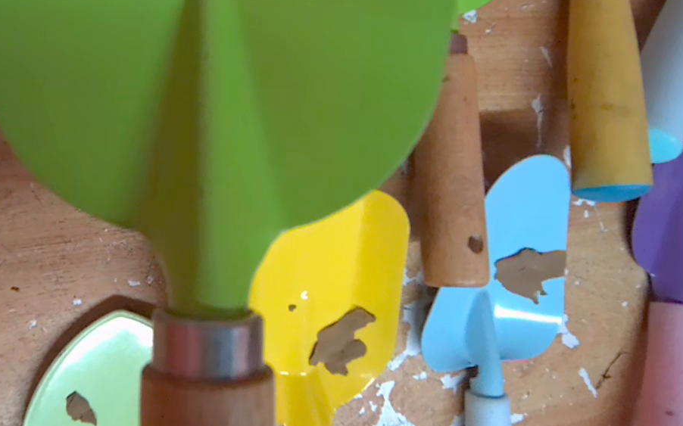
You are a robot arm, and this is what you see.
Q: Which is farther out, the spot at (621, 191) or the green trowel located at (210, 0)?
A: the spot at (621, 191)
Q: Which one is closer up, the spot at (621, 35) or the spot at (571, 228)?
A: the spot at (621, 35)
Q: The spot at (621, 191) from the green trowel located at (210, 0), distance?
A: 199 millimetres
Q: What's the length of the vector from the spot at (578, 7) to the spot at (571, 228)?
A: 92 millimetres
Q: The spot at (538, 160) — depth?
A: 223 millimetres
Q: What is the depth value of the spot at (374, 388)?
A: 232 millimetres
